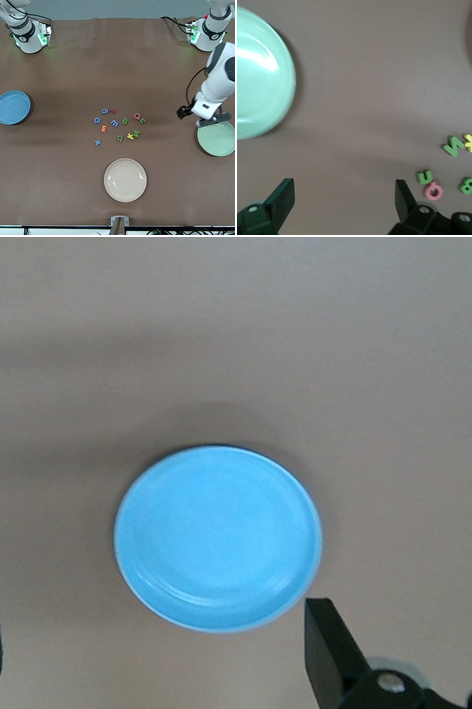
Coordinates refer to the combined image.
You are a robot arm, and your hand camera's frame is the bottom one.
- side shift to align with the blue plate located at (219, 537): Right 2 inches
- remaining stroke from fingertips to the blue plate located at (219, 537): 14 inches
